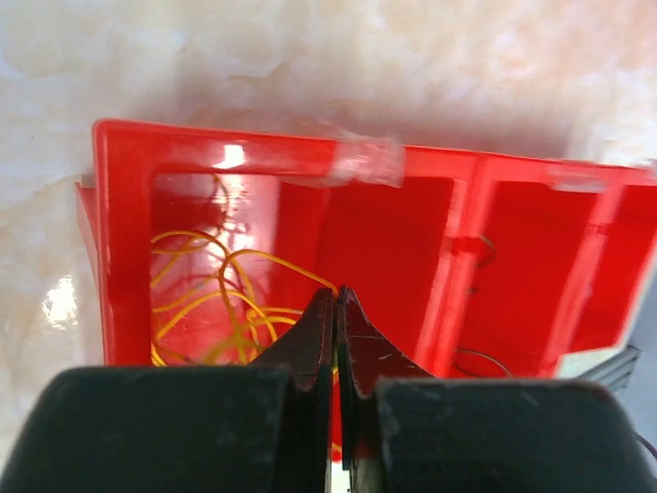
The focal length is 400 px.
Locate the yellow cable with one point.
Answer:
[201, 297]

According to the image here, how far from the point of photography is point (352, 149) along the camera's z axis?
0.109 meters

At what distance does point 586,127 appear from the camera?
33.4cm

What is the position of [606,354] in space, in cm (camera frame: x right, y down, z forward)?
(40.3, 15.9, 58.7)

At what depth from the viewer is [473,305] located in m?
0.276

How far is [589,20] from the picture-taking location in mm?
285

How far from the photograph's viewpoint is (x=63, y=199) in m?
0.142

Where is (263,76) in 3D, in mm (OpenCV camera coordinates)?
(-30, -72, 168)

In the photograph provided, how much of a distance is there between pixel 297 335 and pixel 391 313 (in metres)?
0.077

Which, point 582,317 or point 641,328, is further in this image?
point 641,328

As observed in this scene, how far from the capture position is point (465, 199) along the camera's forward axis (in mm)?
144

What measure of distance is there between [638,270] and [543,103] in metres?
0.144

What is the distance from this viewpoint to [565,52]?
28.2 centimetres

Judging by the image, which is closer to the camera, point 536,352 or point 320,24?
point 320,24

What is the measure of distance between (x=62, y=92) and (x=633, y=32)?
0.407 m

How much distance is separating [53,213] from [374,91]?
150mm

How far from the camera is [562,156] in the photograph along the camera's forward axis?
32.7 centimetres

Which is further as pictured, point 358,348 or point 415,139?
point 415,139
